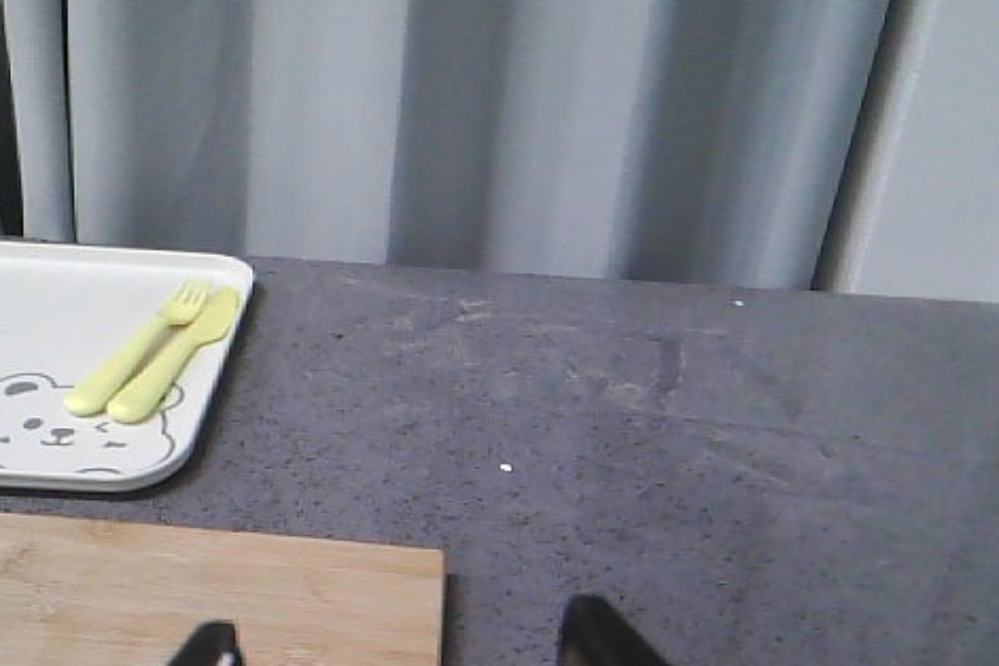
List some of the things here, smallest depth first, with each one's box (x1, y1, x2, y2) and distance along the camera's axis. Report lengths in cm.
- yellow fork: [64, 280, 210, 416], 54.7 cm
- yellow knife: [106, 288, 240, 424], 55.5 cm

